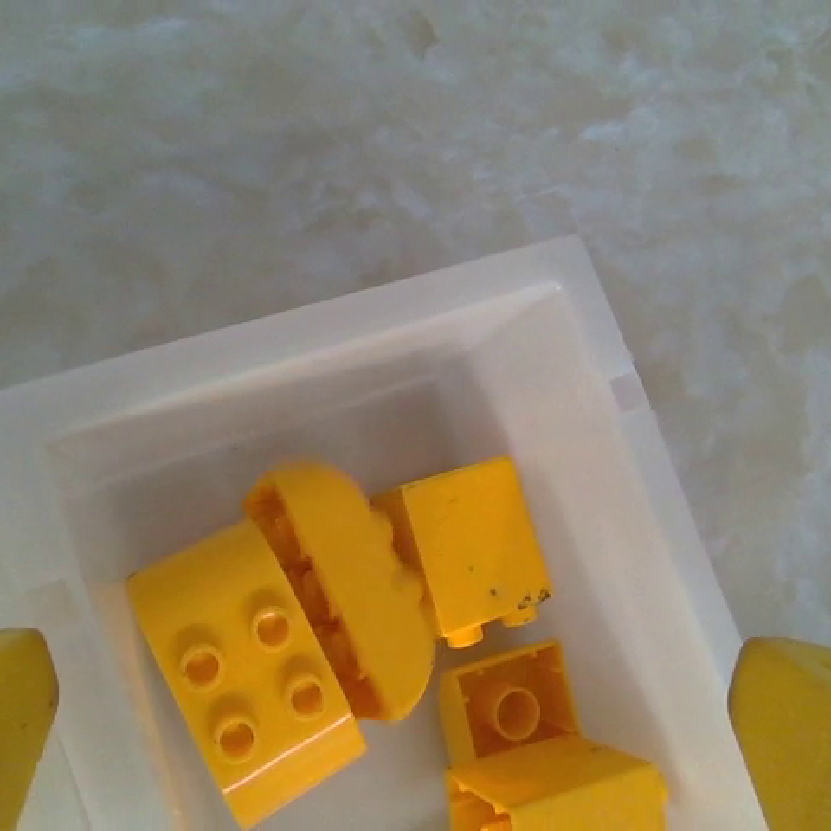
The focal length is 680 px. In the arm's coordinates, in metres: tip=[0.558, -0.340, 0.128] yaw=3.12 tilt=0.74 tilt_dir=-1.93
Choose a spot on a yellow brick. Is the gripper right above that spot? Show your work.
Yellow brick: at (461, 523)
Spot straight below the gripper: (312, 637)
Error right in the picture ≈ 0.038 m
Error up in the picture ≈ 0.026 m
Picture right, in the arm's axes = (cos(yaw), sin(yaw)) = (cos(3.12), sin(3.12)) = (-1.000, 0.022)
Picture up, in the arm's axes = (-sin(yaw), cos(yaw)) = (-0.022, -1.000)
Move = error right · picture right + error up · picture up = 0.038 · (-1.000, 0.022) + 0.026 · (-0.022, -1.000) = (-0.039, -0.025) m
Target = tip + move = (0.558, -0.340) + (-0.039, -0.025) = (0.519, -0.365) m
Distance to move = √((-0.039)² + (-0.025)²) = 0.046 m
Lined up (within 0.02 m)? 0.046 ≥ 0.02, so no
